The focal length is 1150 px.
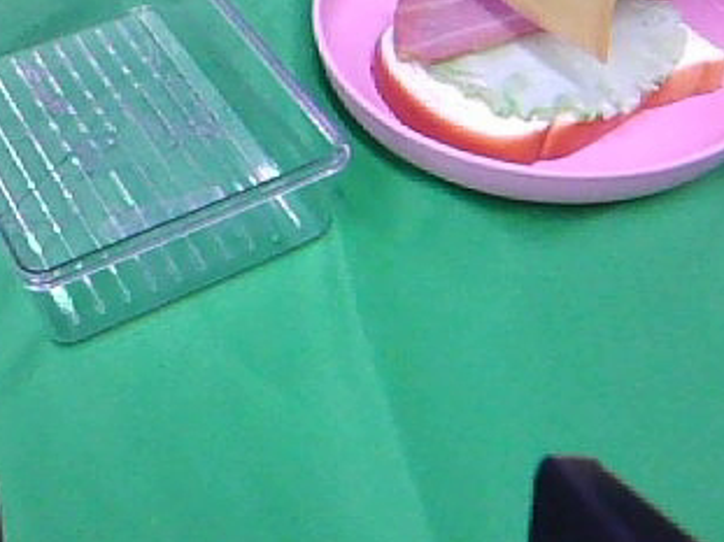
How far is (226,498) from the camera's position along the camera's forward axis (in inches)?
15.47

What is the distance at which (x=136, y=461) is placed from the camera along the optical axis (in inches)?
15.74

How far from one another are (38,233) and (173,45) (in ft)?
0.423

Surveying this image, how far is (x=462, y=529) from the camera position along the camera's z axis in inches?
15.42

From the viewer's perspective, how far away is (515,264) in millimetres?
465

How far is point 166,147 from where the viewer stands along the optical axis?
0.499 m

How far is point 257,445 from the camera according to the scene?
0.407 m

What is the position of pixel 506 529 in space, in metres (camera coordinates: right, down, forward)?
(0.048, 0.086, 0.393)

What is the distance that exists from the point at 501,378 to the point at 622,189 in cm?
9.8

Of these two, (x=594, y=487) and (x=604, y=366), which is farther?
(x=604, y=366)

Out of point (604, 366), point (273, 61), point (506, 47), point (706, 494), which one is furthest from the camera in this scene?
point (506, 47)

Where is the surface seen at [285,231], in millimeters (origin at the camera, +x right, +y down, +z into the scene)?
(-30, -16, 453)

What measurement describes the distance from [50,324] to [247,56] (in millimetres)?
143

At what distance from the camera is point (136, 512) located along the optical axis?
388mm

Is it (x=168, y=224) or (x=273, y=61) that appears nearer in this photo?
(x=168, y=224)

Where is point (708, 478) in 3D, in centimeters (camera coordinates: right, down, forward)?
(11.8, 7.1, 41.0)

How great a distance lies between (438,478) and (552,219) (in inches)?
5.20

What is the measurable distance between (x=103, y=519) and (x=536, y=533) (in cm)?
29.2

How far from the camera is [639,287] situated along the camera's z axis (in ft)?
1.514

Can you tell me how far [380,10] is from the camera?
55.0 cm

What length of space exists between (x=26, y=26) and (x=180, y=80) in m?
0.080

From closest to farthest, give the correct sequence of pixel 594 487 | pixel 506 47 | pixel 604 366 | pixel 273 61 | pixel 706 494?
1. pixel 594 487
2. pixel 706 494
3. pixel 604 366
4. pixel 273 61
5. pixel 506 47
